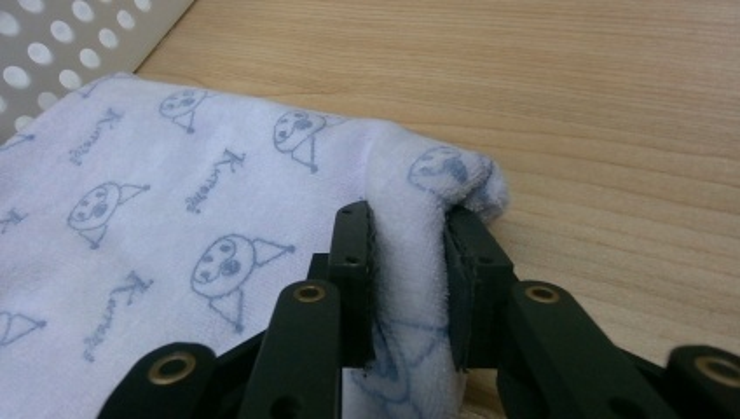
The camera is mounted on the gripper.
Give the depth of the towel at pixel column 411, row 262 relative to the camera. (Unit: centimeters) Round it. About 8 cm.
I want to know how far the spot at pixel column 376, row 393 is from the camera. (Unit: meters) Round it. Approximately 0.08 m.
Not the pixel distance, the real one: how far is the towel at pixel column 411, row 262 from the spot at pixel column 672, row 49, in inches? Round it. I'd say 5 in.
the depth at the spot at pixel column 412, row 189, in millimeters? Around 88 mm.
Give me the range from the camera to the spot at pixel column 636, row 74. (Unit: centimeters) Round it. Estimated at 13 cm.
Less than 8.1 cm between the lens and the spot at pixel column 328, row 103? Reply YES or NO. NO
